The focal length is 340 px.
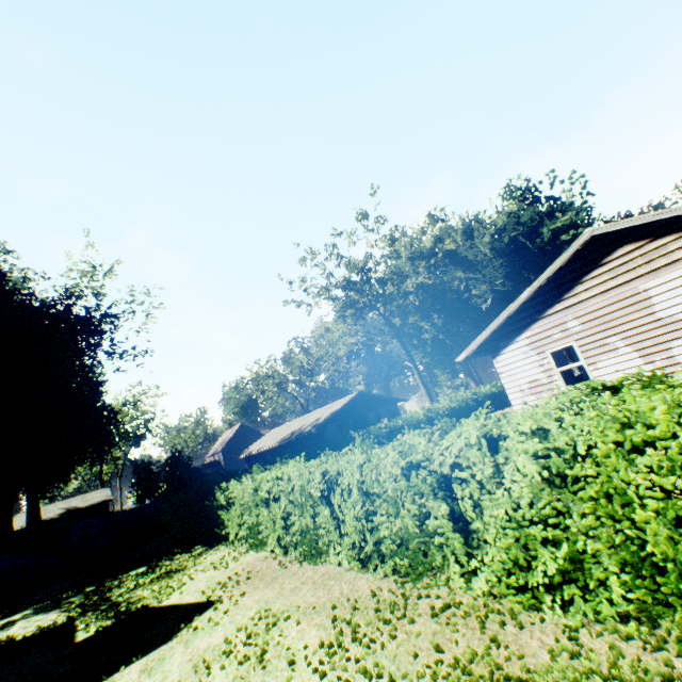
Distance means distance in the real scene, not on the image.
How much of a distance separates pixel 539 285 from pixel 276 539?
41.9 feet

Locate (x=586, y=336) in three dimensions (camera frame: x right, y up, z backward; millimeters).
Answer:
(8565, 167, -11891)

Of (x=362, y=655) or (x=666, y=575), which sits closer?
(x=666, y=575)

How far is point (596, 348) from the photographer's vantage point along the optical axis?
1172cm

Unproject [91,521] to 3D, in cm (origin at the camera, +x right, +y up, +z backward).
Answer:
(-1661, -1201, -2267)

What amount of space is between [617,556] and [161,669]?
287 inches

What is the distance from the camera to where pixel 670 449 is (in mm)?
3262

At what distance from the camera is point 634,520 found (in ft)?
12.5

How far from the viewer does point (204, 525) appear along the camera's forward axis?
636 inches

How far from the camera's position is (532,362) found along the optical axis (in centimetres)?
1335

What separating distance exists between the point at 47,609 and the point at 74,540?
1297cm

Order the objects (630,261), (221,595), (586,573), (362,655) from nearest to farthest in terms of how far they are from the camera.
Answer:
(586,573)
(362,655)
(221,595)
(630,261)

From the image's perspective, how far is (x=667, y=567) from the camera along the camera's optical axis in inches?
134

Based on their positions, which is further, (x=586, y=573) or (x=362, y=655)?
(x=362, y=655)

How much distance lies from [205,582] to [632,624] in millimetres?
10254

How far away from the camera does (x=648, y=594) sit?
357 cm

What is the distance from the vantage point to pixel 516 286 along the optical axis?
61.8 metres

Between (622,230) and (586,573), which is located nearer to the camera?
(586,573)

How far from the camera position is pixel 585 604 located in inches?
152

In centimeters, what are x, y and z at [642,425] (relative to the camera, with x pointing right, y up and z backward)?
(305, -86, -346)

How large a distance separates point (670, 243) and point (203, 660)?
15.2m

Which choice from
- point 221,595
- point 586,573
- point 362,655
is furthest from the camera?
point 221,595

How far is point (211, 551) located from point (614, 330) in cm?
1665
